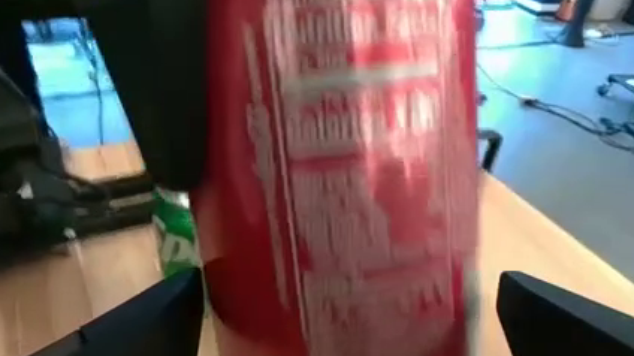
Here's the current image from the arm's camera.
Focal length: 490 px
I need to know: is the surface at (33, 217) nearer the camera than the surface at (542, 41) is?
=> yes
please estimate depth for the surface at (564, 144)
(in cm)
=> Around 263 cm.
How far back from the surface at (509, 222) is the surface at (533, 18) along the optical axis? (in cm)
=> By about 420 cm.
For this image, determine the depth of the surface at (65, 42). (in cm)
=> Somewhere near 304 cm.
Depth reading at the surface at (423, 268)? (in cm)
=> 9 cm from the camera.
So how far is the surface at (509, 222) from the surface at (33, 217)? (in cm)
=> Somewhere around 42 cm.
